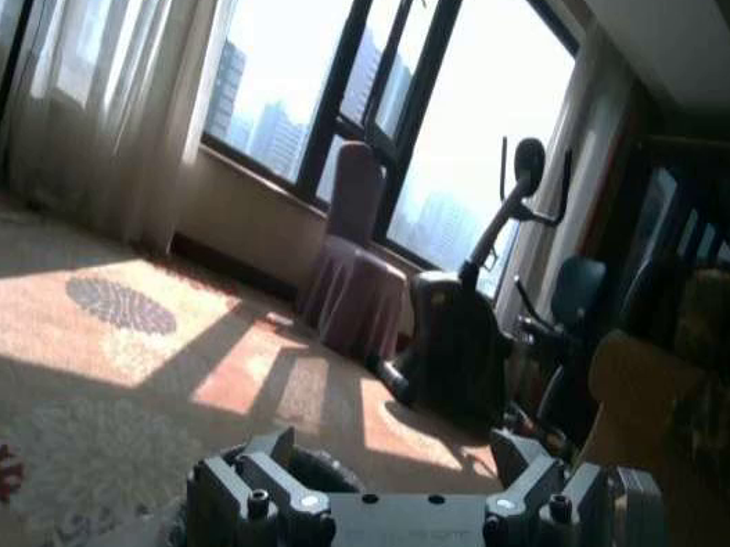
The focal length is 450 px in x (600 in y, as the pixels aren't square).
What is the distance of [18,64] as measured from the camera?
195.3 cm

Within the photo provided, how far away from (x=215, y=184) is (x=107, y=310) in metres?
1.17

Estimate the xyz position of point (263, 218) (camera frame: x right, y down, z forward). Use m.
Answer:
(-0.611, -0.249, 2.737)

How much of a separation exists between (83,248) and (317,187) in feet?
4.75

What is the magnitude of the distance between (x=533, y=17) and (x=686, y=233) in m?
1.82

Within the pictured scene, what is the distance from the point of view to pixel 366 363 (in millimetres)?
2517

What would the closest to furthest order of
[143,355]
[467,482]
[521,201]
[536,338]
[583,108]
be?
1. [143,355]
2. [467,482]
3. [521,201]
4. [536,338]
5. [583,108]

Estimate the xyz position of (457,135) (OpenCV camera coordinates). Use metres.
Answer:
(0.702, -0.786, 3.441)

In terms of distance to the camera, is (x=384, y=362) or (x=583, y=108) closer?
(x=384, y=362)

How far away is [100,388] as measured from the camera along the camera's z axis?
111.1cm

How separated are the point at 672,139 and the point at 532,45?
4.105ft

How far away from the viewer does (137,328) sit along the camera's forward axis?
1496 mm

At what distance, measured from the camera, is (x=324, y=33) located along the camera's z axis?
2.85 metres

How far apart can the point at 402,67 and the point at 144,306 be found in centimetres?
213.6

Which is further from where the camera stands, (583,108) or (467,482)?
(583,108)

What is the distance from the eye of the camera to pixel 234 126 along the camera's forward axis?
2.71 meters

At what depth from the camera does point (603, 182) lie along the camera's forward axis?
389.7 cm

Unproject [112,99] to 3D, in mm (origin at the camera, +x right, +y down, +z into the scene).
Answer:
(-1206, -624, 2179)

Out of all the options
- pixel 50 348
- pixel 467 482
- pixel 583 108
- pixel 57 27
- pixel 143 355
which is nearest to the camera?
pixel 50 348

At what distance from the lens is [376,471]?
1464 mm

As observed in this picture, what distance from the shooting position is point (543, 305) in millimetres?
3841

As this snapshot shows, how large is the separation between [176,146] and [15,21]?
0.73 meters

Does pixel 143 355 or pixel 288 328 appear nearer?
pixel 143 355
